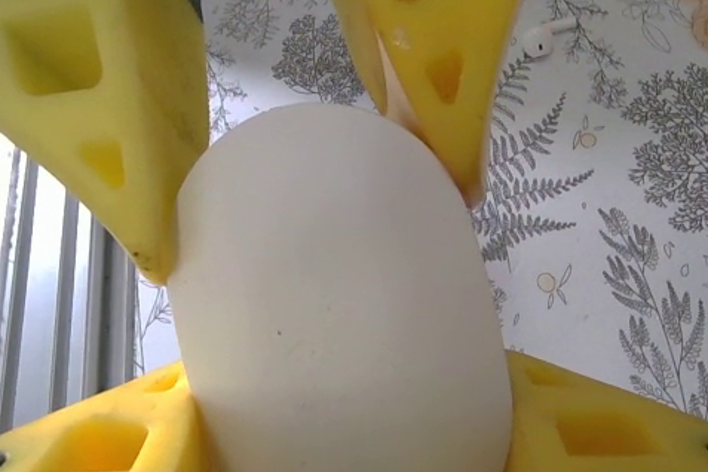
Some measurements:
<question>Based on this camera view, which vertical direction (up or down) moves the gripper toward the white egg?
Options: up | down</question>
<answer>up</answer>
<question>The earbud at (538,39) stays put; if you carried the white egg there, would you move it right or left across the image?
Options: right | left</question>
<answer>right</answer>
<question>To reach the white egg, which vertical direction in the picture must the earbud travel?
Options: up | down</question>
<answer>down</answer>
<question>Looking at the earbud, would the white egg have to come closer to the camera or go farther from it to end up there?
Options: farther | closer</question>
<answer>farther</answer>
